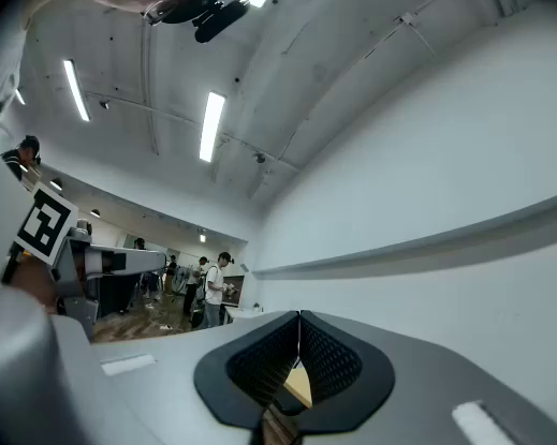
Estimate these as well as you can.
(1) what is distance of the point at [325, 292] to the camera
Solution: 136.1cm
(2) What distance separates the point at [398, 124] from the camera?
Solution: 96.3cm
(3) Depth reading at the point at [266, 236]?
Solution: 302.4cm
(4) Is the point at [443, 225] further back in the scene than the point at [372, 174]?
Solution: no
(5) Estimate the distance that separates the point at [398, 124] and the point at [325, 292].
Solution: 158.6cm
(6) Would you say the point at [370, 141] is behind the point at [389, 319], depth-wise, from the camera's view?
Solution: yes
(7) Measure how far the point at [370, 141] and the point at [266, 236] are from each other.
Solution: 230.7cm
